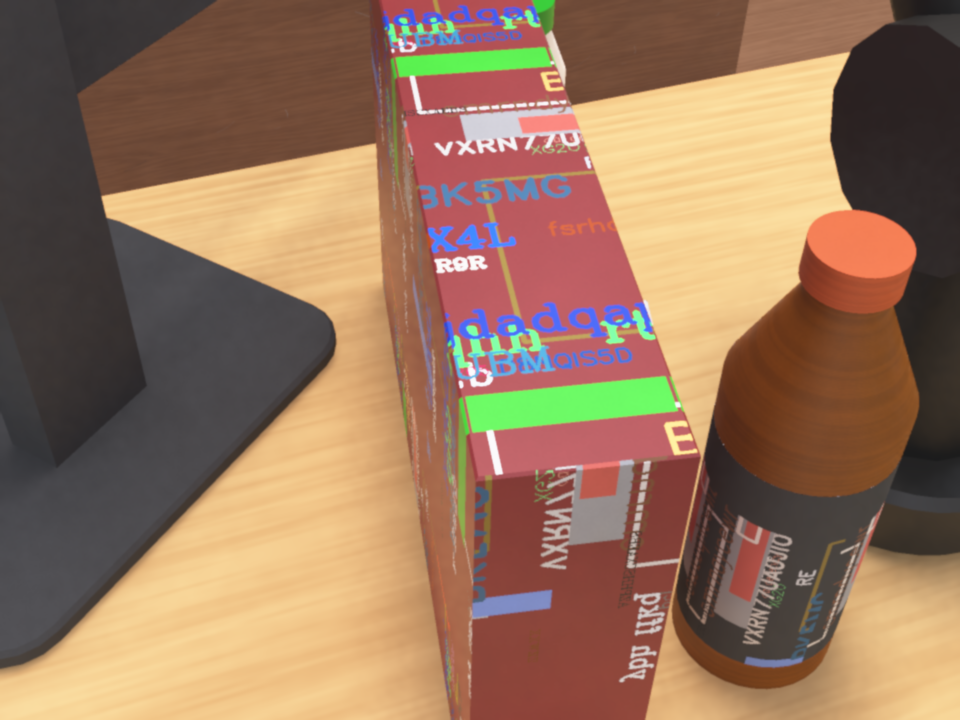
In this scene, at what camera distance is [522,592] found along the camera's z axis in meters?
0.334

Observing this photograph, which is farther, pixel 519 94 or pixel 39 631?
pixel 39 631

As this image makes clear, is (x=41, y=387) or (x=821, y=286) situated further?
(x=41, y=387)

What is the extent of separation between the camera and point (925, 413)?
0.483 m

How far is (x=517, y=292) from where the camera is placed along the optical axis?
1.135ft

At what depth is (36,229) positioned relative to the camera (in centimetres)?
45.9

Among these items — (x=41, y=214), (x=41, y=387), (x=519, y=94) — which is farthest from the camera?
(x=41, y=387)

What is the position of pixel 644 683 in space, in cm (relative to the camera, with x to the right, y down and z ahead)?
(4.9, 9.6, 37.7)

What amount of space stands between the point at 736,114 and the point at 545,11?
19.9 centimetres

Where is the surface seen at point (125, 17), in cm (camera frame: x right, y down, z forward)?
(-13.8, -13.4, 49.6)

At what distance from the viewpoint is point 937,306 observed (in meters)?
0.450

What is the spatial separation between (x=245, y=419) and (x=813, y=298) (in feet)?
0.881

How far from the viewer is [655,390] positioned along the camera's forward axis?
321 mm

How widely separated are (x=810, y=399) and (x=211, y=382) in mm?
284

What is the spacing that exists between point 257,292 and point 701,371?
210 mm

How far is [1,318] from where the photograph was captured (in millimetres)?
465

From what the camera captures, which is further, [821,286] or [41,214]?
[41,214]

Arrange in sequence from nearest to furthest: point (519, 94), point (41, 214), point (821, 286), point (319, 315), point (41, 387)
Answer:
point (821, 286) → point (519, 94) → point (41, 214) → point (41, 387) → point (319, 315)

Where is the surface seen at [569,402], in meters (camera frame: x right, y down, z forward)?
(0.022, 0.011, 0.317)

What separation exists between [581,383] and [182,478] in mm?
249

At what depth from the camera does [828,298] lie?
35.5cm

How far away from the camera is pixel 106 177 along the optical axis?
1027 mm

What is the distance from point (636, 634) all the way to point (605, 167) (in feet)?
1.253
